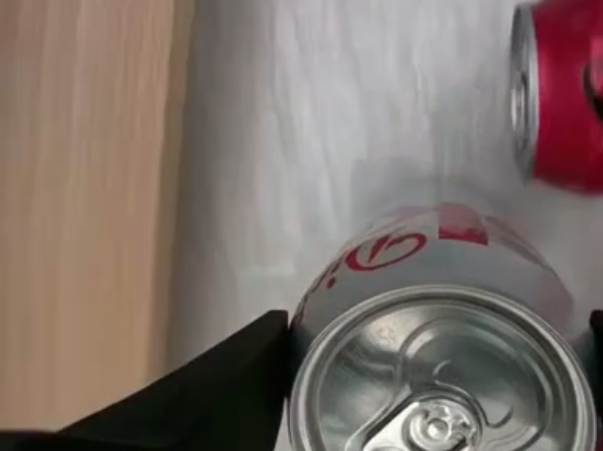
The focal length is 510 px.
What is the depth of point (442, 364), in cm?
8.5
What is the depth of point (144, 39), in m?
0.162
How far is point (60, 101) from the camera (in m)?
0.171
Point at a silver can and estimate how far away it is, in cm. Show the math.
Position in the image: (445, 417)
Edges: (300, 363), (582, 366)
Apparent size = sqrt((582 - 300)^2 + (366 - 363)^2) = 282 px
True size ≈ 4.7 cm
Depth = focal length * true size / apparent size = 510 * 4.7 / 282 = 8.5 cm
